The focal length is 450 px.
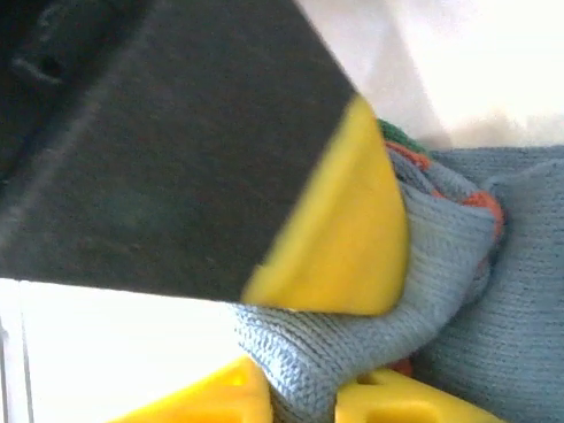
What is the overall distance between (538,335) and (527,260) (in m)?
0.014

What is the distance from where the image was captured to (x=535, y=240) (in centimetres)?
8.7

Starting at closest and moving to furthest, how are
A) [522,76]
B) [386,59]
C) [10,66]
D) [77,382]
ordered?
[10,66]
[522,76]
[386,59]
[77,382]

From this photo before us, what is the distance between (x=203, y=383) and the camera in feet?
0.256

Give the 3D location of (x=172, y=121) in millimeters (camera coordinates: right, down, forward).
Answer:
(-13, -11, 55)

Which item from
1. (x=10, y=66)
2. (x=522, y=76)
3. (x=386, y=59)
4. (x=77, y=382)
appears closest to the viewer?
(x=10, y=66)

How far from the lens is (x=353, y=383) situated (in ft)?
0.257

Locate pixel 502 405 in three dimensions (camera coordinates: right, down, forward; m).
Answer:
(0.044, 0.038, 0.088)

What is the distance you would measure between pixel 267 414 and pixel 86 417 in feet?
0.501

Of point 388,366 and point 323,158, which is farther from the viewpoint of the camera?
point 388,366

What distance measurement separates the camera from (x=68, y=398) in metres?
0.198

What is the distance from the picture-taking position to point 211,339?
0.145 m

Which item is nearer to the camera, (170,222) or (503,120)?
(170,222)

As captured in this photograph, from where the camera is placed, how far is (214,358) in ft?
0.470

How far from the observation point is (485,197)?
9.1cm

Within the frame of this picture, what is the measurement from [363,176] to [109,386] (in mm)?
155

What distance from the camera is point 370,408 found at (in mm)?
70

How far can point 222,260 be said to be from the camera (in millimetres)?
61

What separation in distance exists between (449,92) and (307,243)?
0.061 m

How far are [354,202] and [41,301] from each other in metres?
0.207

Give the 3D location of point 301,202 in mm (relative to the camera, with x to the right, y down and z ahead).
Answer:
(3, -1, 65)

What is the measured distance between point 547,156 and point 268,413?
0.072m

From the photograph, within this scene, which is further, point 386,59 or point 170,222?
point 386,59
